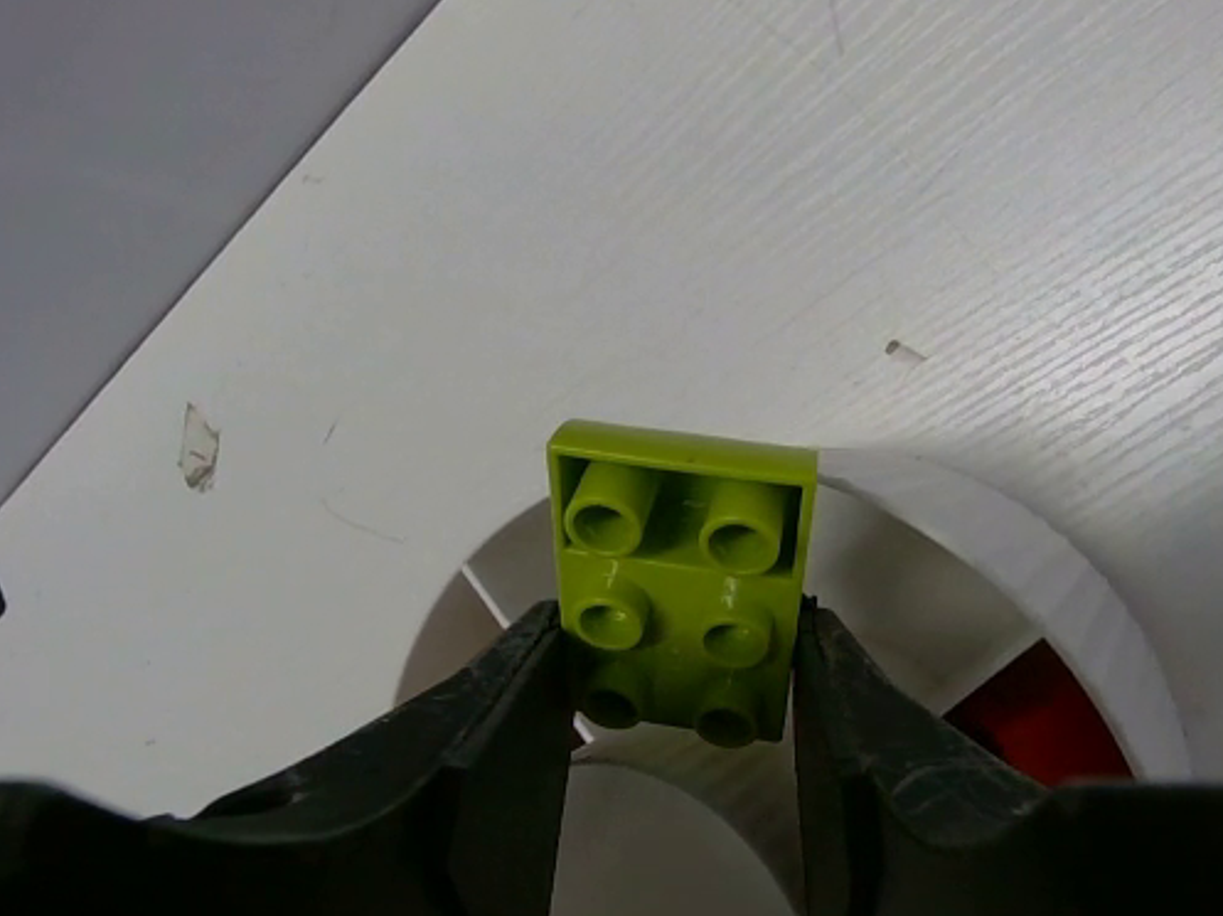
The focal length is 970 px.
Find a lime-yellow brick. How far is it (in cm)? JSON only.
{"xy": [685, 562], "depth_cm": 12.8}
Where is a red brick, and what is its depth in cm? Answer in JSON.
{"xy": [1037, 722], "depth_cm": 14.2}
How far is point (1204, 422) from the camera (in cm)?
20.5
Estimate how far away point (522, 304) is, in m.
0.283
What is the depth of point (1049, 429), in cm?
22.0
